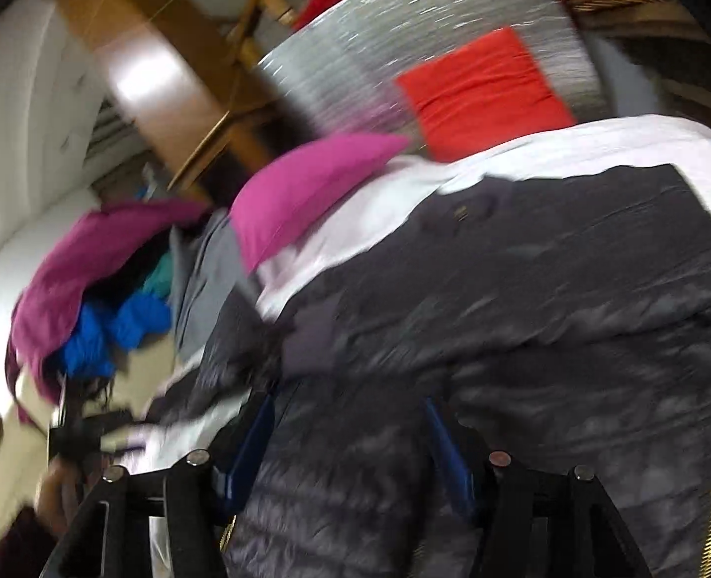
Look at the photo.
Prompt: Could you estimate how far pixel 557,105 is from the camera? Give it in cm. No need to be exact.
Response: About 51 cm from the camera.

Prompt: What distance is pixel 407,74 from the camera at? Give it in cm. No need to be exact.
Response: Maybe 74 cm.

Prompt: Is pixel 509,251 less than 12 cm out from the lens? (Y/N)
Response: N.

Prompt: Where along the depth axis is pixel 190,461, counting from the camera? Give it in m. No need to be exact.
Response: About 0.07 m from the camera.

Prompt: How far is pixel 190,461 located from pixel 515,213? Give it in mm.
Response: Roughly 341 mm.

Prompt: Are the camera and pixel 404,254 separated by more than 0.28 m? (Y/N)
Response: Y.

